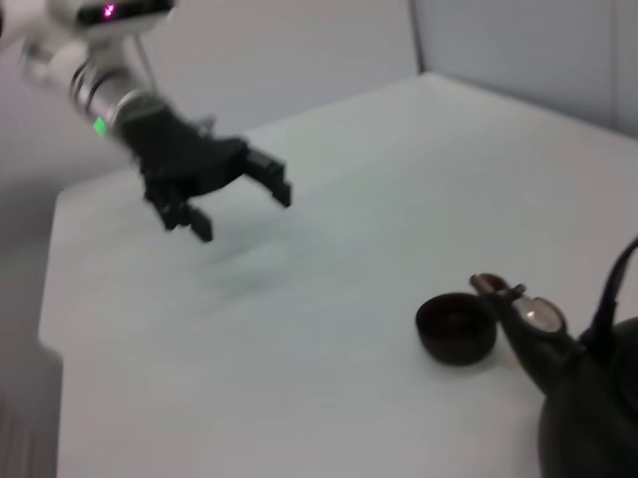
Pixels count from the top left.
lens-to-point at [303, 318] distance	46.4 centimeters
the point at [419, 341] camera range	41.5 centimeters
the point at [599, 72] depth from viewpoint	63.7 centimeters
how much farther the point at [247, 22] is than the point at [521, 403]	48.5 centimeters
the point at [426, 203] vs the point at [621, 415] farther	the point at [426, 203]
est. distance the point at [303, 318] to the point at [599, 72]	42.2 centimeters
